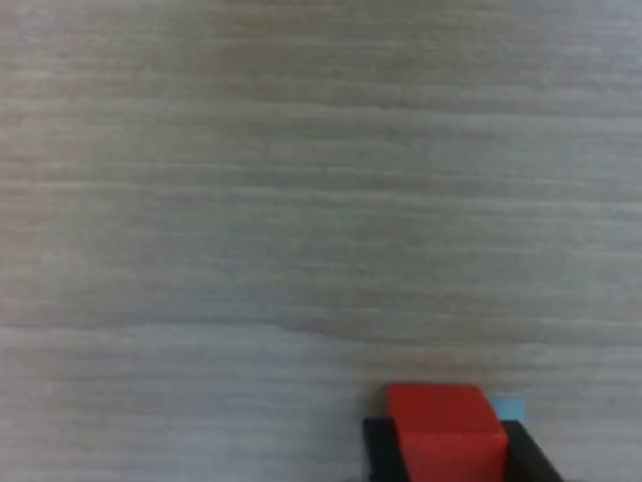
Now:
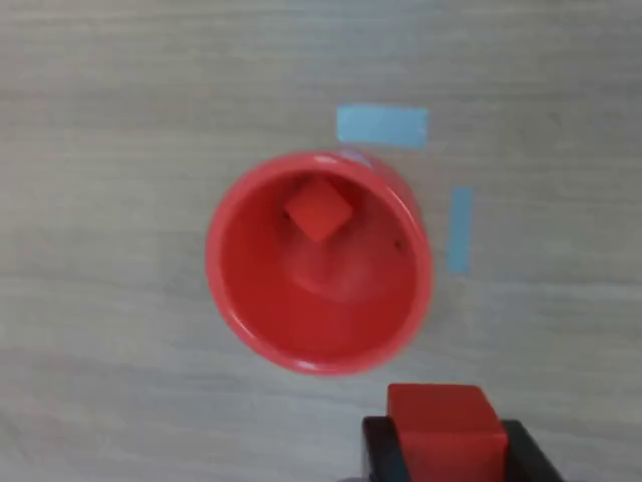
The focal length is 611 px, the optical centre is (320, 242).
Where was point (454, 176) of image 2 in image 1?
out of view
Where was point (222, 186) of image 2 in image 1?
out of view
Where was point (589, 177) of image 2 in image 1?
[89, 132]
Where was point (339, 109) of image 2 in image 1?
out of view
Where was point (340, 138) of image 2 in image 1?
out of view
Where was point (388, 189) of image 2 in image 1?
out of view
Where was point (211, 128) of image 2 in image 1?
out of view
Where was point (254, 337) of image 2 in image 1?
out of view
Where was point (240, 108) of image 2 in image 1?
out of view
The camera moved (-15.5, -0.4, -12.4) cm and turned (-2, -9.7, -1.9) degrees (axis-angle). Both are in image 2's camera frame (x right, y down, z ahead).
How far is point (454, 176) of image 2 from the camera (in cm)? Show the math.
In image 1: out of view, so can't triangulate
Depth by eye ≈ 30.0 cm
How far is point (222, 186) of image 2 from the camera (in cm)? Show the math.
In image 1: out of view, so can't triangulate
Depth by eye ≈ 32.9 cm
